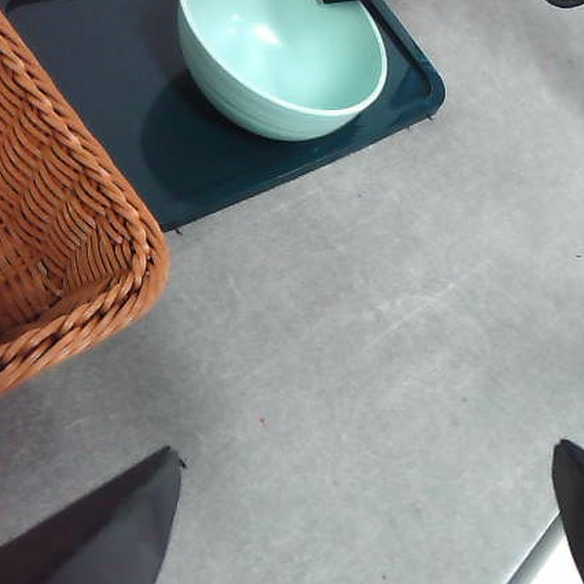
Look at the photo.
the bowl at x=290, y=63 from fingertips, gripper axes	52 mm left, 79 mm up and 331 mm forward
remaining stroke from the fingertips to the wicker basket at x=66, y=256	164 mm
